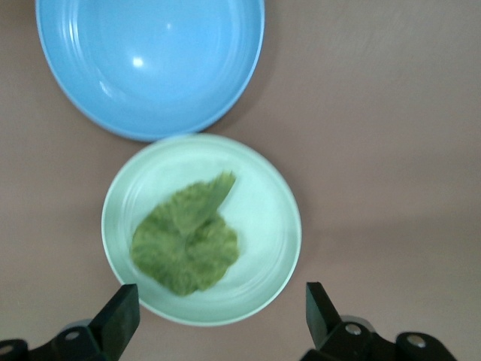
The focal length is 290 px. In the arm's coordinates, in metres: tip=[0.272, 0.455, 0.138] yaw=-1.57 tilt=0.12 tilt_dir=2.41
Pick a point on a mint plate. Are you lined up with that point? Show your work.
Mint plate: pixel (263, 226)
Going straight down, the gripper lands at: (240, 214)
Offset right in the image ~ 0.023 m
Offset up in the image ~ -0.012 m
Image right, in the arm's axes = (cos(yaw), sin(yaw)) = (cos(-1.57), sin(-1.57)) = (0.001, -1.000)
Image up, in the arm's axes = (-sin(yaw), cos(yaw)) = (1.000, 0.001)
Move = offset right * image right + offset up * image up = 0.023 * (0.001, -1.000) + (-0.012) * (1.000, 0.001) = (-0.012, -0.023) m
Goal = tip + move = (0.272, 0.455) + (-0.012, -0.023) = (0.260, 0.432) m
Length of the move = sqrt((-0.012)**2 + (-0.023)**2) = 0.026 m
Lined up (within 0.02 m)? 0.026 >= 0.02, so no
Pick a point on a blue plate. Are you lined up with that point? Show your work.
Blue plate: pixel (149, 61)
Going straight down, the gripper lands at: (240, 214)
Offset right in the image ~ -0.085 m
Offset up in the image ~ 0.148 m
Image right, in the arm's axes = (cos(yaw), sin(yaw)) = (cos(-1.57), sin(-1.57)) = (0.001, -1.000)
Image up, in the arm's axes = (-sin(yaw), cos(yaw)) = (1.000, 0.001)
Move = offset right * image right + offset up * image up = -0.085 * (0.001, -1.000) + 0.148 * (1.000, 0.001) = (0.148, 0.085) m
Goal = tip + move = (0.272, 0.455) + (0.148, 0.085) = (0.420, 0.540) m
Length of the move = sqrt(0.148**2 + 0.085**2) = 0.171 m
Lined up (within 0.02 m)? 0.171 >= 0.02, so no
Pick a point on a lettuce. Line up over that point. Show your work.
Lettuce: pixel (187, 241)
Going straight down, the gripper lands at: (240, 214)
Offset right in the image ~ -0.053 m
Offset up in the image ~ -0.026 m
Image right, in the arm's axes = (cos(yaw), sin(yaw)) = (cos(-1.57), sin(-1.57)) = (0.001, -1.000)
Image up, in the arm's axes = (-sin(yaw), cos(yaw)) = (1.000, 0.001)
Move = offset right * image right + offset up * image up = -0.053 * (0.001, -1.000) + (-0.026) * (1.000, 0.001) = (-0.026, 0.053) m
Goal = tip + move = (0.272, 0.455) + (-0.026, 0.053) = (0.246, 0.508) m
Length of the move = sqrt((-0.026)**2 + 0.053**2) = 0.059 m
Lined up before moving (within 0.02 m)? 0.059 >= 0.02, so no
